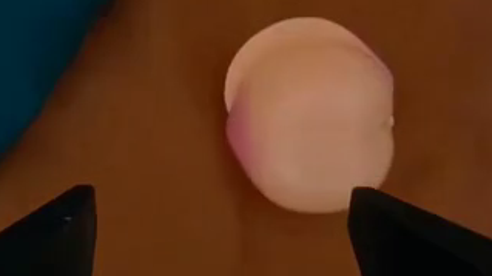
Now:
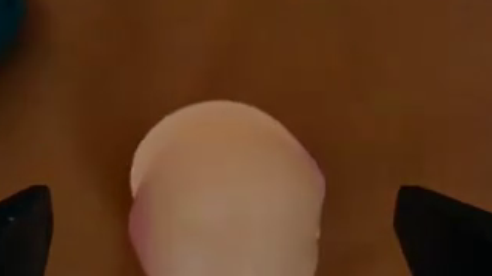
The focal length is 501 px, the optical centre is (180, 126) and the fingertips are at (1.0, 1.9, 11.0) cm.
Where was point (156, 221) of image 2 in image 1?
[249, 126]
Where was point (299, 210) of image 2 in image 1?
[372, 102]
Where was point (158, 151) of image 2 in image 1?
[247, 67]
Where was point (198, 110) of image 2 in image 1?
[279, 28]
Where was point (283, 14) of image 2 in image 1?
out of view
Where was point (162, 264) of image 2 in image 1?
[257, 162]
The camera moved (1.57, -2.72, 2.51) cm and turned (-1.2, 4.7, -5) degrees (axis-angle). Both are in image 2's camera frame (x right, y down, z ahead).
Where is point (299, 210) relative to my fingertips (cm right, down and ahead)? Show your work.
Same point in image 1: (372, 102)
Lens distortion: small
With the camera's turn undone = (372, 102) rotated by (1.2, -4.7, 5) degrees = (328, 107)
Disparity in y = 107 - 210 = -103 px
Pixels from centre = 107 - 126 = -19 px
Depth = (focal length × move down - pixels from centre × move ahead) / disparity = (501 × (-2.72) - (-19) × 2.51) / (-103) = (-1362.72 - (-47.69)) / (-103) = -1315.03 / (-103) = 12.8 cm
Right of the camera = (x - centre x) × depth / focal length = (299 - 180) × 12.8 / 501 = 3.0 cm
Down from the camera = (y - centre y) × depth / focal length = (210 - 126) × 12.8 / 501 = 2.1 cm
Offset = (right, down, depth) - fingertips = (3.0, 2.1, 12.8) - (1.0, 1.9, 11.0) = (2.0, 0.2, 1.8) cm
Between the fingers? no
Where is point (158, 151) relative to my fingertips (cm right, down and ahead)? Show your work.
Same point in image 1: (247, 67)
Lens distortion: small
With the camera's turn undone = (247, 67) rotated by (1.2, -4.7, 5) degrees = (211, 61)
Disparity in y = 61 - 151 = -90 px
Pixels from centre = 61 - 126 = -65 px
Depth = (focal length × move down - pixels from centre × move ahead) / disparity = (501 × (-2.72) - (-65) × 2.51) / (-90) = (-1362.72 - (-163.15)) / (-90) = -1199.57 / (-90) = 13.3 cm
Right of the camera = (x - centre x) × depth / focal length = (158 - 180) × 13.3 / 501 = -0.6 cm
Down from the camera = (y - centre y) × depth / focal length = (151 - 126) × 13.3 / 501 = 0.7 cm
Offset = (right, down, depth) - fingertips = (-0.6, 0.7, 13.3) - (1.0, 1.9, 11.0) = (-1.6, -1.2, 2.3) cm
Between the fingers? no
